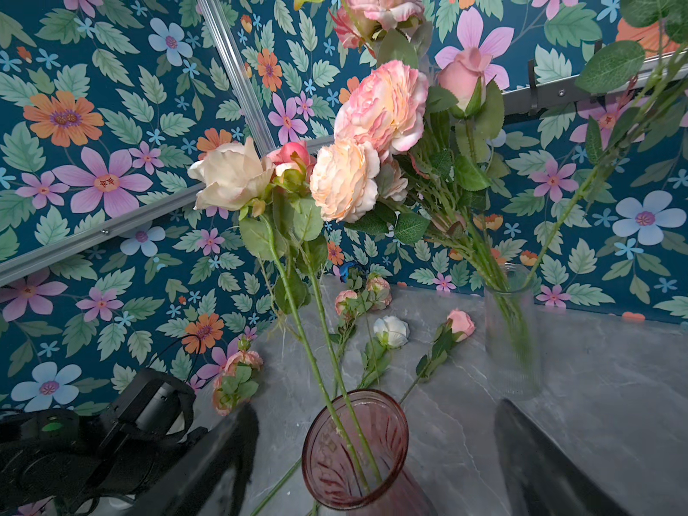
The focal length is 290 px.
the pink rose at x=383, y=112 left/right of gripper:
Right
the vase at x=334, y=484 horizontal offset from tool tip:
3.0 centimetres left
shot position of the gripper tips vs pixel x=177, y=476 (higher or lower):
Higher
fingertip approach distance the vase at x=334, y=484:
8.1 centimetres
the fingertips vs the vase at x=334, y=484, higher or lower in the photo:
Higher
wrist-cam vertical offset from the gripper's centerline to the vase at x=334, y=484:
20.1 centimetres down
